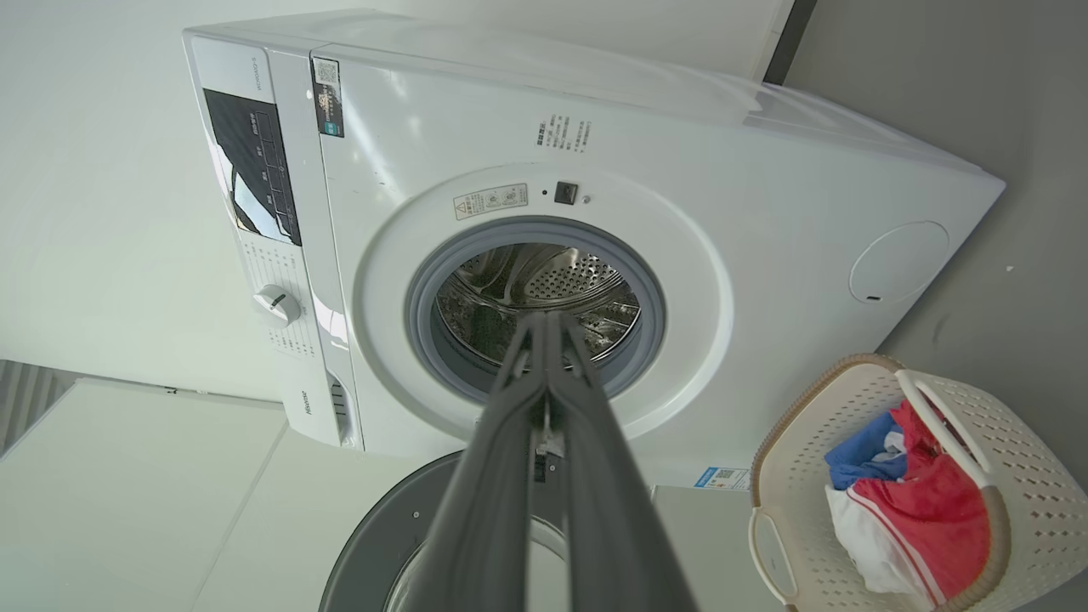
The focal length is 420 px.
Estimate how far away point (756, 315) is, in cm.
51.4
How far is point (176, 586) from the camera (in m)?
1.141
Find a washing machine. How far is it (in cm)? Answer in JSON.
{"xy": [481, 175], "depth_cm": 42.7}
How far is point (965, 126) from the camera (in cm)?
49.2
